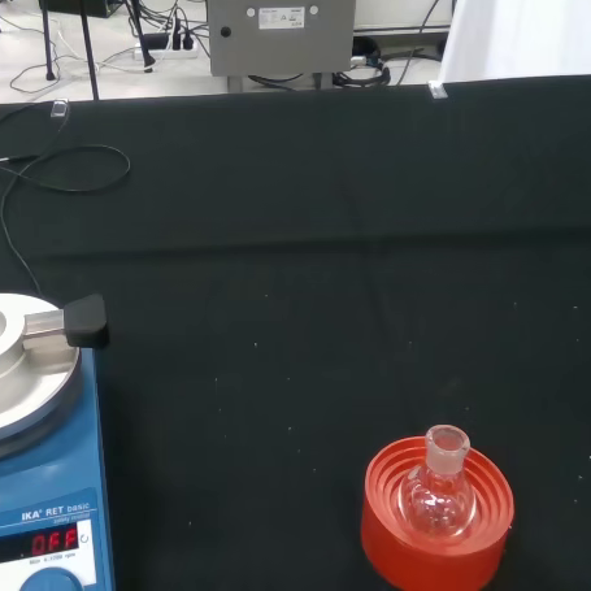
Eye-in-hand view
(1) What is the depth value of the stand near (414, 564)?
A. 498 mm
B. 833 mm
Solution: A. 498 mm
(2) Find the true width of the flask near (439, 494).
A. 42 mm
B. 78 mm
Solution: A. 42 mm
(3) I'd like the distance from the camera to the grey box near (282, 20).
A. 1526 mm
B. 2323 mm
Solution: B. 2323 mm
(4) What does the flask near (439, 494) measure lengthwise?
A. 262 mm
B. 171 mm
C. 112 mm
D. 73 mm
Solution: D. 73 mm
